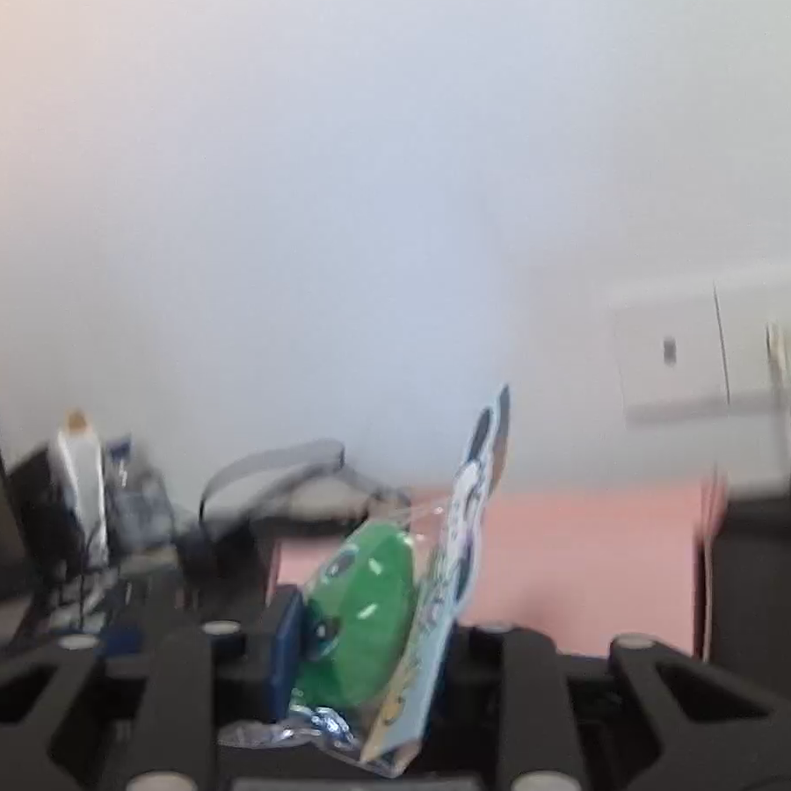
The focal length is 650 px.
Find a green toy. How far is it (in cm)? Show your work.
Position in the image: (368, 620)
Edge pixels: (316, 708), (396, 521)
Apparent span = sqrt((396 - 316)**2 + (708 - 521)**2) = 203 px
Actual span ~ 4.1 cm
Depth = focal length * actual span / apparent span = 650 * 4.1 / 203 = 13.1 cm
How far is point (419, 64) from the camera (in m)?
0.47
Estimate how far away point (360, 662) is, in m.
0.12
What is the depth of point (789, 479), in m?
0.42
